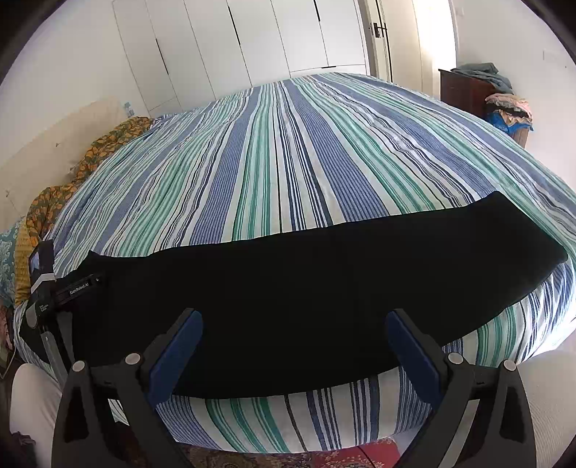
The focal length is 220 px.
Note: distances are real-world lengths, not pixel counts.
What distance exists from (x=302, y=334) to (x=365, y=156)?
0.31 metres

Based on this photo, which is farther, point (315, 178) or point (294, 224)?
point (315, 178)

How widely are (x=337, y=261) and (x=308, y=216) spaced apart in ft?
0.30

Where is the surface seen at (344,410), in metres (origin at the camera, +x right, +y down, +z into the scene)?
(0.038, 0.119, 0.114)

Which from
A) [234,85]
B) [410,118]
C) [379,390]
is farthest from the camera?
[234,85]

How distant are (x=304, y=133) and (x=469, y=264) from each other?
41.3cm

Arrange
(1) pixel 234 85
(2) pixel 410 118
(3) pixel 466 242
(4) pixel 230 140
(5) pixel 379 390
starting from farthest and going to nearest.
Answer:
(1) pixel 234 85 > (4) pixel 230 140 > (2) pixel 410 118 > (3) pixel 466 242 > (5) pixel 379 390

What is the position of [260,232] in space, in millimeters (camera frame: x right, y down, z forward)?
(-33, -2, 270)

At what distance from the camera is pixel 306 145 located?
415 mm

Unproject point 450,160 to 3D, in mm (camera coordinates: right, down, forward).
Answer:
(277, -131, 297)

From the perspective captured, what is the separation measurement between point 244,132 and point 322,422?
24.42 inches

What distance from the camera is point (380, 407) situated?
110 mm

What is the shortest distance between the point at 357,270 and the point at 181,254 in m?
0.20

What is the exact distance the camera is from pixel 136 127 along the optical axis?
1.15m

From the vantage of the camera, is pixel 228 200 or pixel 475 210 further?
pixel 228 200

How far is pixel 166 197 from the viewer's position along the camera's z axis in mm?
436

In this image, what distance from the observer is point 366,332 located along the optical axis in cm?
14.1

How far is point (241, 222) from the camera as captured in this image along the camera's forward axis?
293mm

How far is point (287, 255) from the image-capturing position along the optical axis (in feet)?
0.69

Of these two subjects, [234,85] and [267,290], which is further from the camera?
[234,85]

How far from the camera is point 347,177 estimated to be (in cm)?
31.1

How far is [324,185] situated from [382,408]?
0.28 meters

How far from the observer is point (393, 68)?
1.87 metres
